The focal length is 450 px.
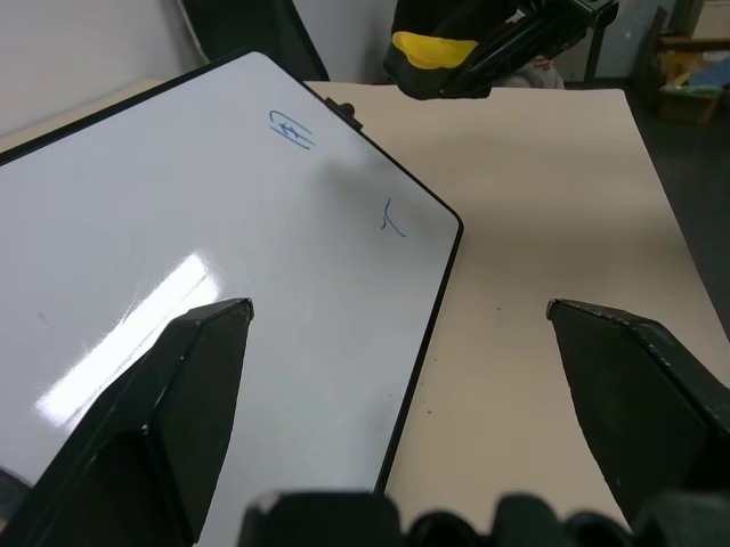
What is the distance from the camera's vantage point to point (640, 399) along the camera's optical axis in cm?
6.9

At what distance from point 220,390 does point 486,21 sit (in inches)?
9.29

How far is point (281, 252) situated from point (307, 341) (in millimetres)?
50

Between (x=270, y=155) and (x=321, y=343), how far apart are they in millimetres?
119

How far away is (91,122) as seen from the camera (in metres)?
0.203

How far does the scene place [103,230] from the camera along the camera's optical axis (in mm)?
183

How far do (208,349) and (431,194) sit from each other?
11.34 inches

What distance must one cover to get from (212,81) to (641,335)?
265 mm

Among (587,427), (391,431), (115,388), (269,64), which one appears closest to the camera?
(115,388)

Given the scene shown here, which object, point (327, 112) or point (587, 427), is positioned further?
point (327, 112)

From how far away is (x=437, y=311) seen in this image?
0.284 metres

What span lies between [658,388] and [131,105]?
24.3 centimetres

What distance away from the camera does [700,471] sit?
60 mm

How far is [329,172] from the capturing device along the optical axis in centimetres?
28.6

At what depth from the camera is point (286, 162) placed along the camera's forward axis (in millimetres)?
269

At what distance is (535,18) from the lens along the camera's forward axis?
0.737 feet

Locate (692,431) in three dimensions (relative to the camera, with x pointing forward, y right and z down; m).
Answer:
(0.060, 0.044, 0.021)

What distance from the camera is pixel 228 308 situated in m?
0.089

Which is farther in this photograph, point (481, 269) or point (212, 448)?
point (481, 269)

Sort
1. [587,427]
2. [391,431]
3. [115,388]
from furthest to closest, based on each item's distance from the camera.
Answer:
[391,431], [587,427], [115,388]

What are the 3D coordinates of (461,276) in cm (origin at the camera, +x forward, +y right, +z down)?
(31.3, 6.6, 0.0)

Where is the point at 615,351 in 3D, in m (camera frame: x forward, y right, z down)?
(0.077, 0.043, 0.013)

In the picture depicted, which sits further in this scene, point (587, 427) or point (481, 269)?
point (481, 269)
